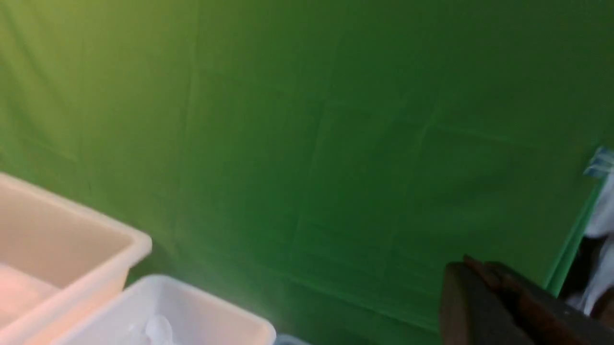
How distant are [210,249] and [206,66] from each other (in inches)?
11.03

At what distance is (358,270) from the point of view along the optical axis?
2.032ft

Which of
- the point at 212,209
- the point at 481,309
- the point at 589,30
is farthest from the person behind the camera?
the point at 212,209

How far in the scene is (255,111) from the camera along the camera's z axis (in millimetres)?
607

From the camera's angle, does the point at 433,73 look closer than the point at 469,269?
No

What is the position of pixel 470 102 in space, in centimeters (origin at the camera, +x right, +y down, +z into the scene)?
(18.4, -9.3, 51.8)

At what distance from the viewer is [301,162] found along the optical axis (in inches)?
23.86

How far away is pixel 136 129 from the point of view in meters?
0.676

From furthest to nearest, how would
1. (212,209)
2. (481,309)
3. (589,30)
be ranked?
(212,209) → (589,30) → (481,309)

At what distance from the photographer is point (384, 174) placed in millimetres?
573

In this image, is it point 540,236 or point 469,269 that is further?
point 540,236

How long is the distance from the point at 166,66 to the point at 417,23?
356mm

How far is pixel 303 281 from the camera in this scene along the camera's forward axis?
65.1cm

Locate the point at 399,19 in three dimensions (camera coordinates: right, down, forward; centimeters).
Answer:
(9.9, -19.2, 51.9)

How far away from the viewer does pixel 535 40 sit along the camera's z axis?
18.99 inches

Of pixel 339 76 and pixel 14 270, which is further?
pixel 14 270

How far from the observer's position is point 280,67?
0.580 metres

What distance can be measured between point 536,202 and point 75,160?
2.295 feet

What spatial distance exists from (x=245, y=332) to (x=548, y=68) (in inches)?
21.16

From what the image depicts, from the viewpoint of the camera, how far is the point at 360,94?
55.6cm

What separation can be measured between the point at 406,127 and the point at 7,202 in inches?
25.04

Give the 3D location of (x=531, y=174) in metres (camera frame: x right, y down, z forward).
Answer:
(0.256, -0.008, 0.519)

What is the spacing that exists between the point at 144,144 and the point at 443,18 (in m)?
0.468
